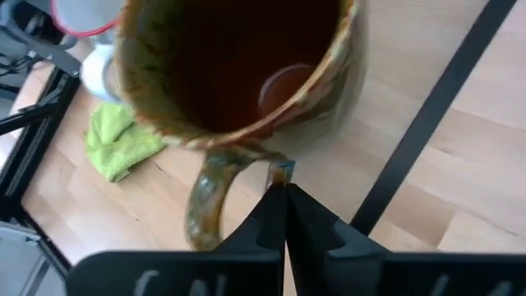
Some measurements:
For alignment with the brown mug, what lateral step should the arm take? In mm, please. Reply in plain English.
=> 5 mm to the right or so.
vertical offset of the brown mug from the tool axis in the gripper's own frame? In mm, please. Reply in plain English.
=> Should be 35 mm up.
